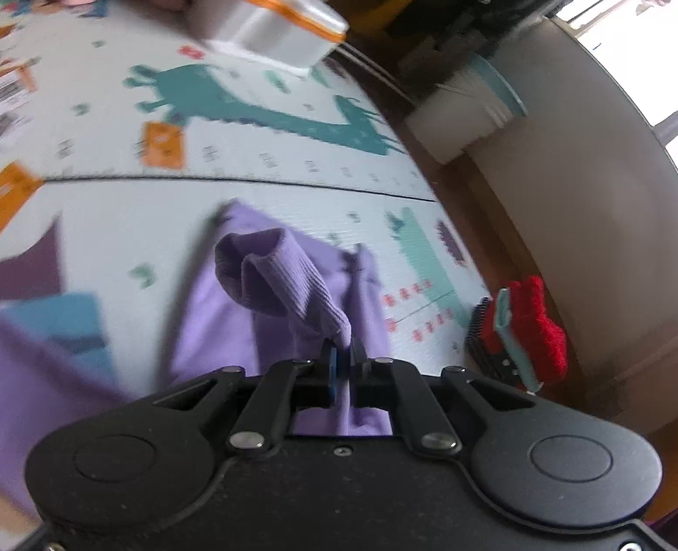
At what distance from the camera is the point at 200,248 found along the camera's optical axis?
32.6 centimetres

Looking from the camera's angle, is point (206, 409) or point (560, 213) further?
point (560, 213)

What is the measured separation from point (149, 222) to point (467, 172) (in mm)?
1419

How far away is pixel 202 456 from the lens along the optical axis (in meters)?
0.053

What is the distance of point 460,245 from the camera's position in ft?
2.859

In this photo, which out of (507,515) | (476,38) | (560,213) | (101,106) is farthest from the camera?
(560,213)

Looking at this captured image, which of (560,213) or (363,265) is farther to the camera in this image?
(560,213)

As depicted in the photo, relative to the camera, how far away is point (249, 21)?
50.2 cm

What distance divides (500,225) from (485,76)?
2.163 feet

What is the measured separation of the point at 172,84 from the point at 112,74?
0.354 ft

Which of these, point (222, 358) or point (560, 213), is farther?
point (560, 213)

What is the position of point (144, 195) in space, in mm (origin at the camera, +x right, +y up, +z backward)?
(-215, 88, -303)

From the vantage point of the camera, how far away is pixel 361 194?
2.041 ft

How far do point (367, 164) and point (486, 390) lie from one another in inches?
27.60

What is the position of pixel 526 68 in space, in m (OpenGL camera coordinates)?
(0.891, 0.994, -1.123)

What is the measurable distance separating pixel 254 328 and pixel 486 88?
121.5 cm

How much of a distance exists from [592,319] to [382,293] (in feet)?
3.993

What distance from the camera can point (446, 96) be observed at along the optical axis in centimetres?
111.4

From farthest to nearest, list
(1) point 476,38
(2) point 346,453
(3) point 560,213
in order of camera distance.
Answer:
(3) point 560,213 > (1) point 476,38 > (2) point 346,453

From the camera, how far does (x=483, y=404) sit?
0.233 ft

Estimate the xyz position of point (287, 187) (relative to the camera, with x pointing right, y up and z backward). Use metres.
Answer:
(-0.079, 0.134, -0.476)

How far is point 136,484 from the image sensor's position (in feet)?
0.140

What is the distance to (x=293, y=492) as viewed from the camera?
1.90 inches
